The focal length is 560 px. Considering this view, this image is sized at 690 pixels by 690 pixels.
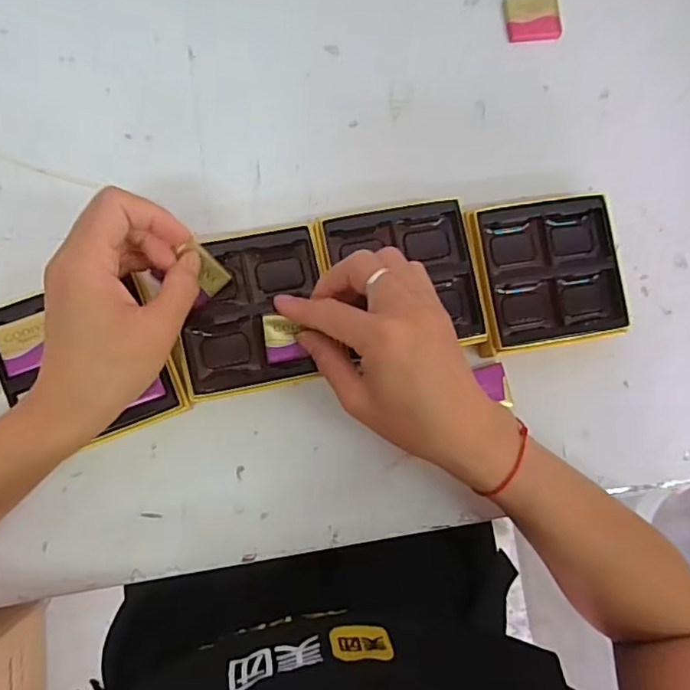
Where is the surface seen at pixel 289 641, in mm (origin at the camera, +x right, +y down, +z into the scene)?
(-31, 166, 302)

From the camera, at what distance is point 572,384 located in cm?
39.8

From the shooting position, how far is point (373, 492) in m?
0.372

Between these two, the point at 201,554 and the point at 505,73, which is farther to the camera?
the point at 505,73

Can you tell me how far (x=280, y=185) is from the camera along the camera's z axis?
39.2 cm

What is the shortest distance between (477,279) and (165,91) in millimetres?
247

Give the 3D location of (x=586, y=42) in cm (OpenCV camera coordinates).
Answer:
(17.8, -22.3, 43.3)

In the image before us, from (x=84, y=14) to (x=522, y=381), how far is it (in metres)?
0.389

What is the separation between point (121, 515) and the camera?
1.139ft

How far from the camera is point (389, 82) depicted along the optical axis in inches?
16.22

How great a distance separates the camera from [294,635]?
305 mm

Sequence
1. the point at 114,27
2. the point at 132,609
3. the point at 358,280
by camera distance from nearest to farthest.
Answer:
the point at 358,280 < the point at 114,27 < the point at 132,609

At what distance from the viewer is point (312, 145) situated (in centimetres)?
39.9

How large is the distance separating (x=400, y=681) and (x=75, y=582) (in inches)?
10.50

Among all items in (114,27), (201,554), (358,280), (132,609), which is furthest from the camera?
(132,609)

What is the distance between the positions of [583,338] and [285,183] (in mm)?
227

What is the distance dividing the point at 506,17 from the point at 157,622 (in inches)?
22.11

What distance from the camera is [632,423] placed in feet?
1.340

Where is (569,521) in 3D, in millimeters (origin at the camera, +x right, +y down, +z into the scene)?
(128, 101, 317)

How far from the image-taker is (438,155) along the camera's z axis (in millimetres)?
406

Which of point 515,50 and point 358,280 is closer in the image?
point 358,280

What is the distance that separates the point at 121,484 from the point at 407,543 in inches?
10.34

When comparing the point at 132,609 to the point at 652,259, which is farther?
the point at 132,609
